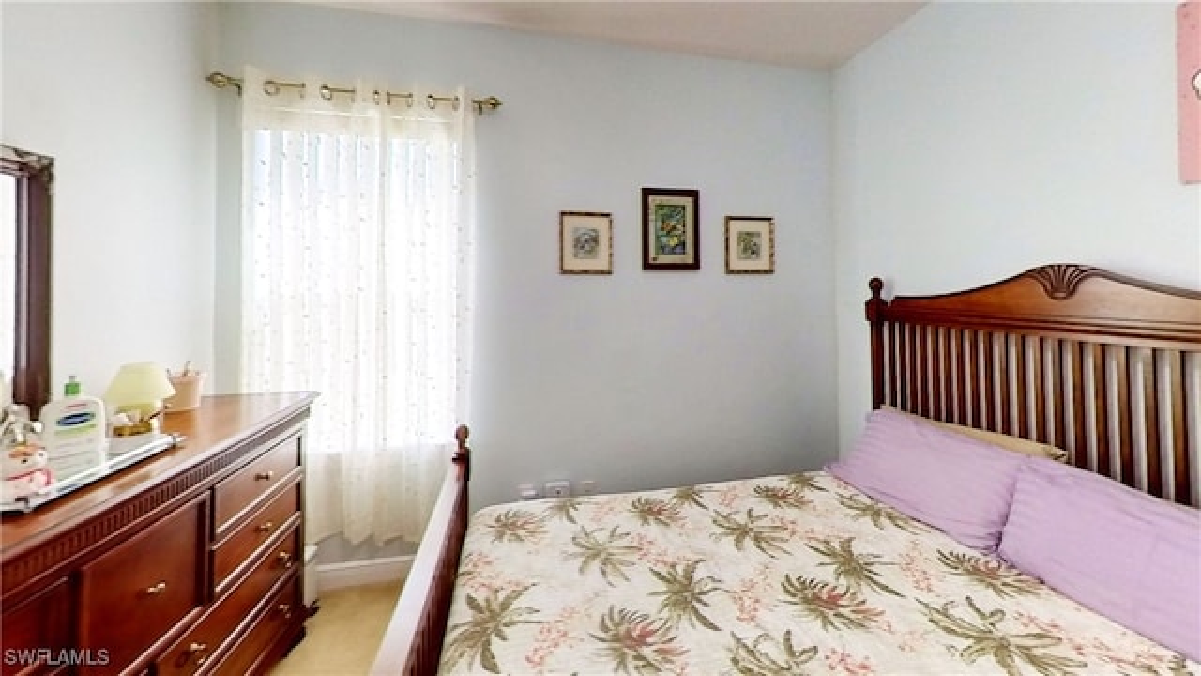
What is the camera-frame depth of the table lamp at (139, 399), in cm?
144.8
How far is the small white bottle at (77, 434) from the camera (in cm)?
111.9
